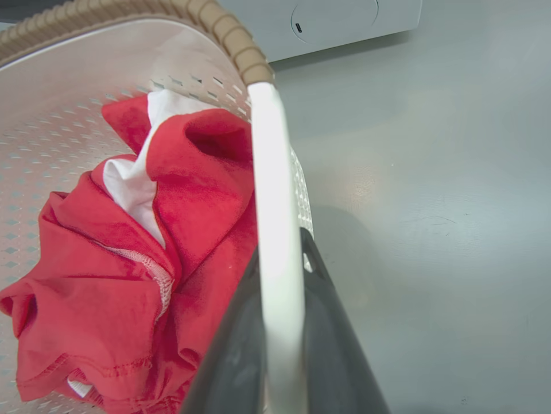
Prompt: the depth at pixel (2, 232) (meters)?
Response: roughly 0.23 m

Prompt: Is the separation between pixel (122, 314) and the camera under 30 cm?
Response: yes

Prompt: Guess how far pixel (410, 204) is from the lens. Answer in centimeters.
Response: roughly 26 cm

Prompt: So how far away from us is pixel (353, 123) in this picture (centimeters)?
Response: roughly 29 cm

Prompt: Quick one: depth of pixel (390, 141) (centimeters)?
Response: roughly 27 cm

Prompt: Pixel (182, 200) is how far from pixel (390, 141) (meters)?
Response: roughly 0.20 m

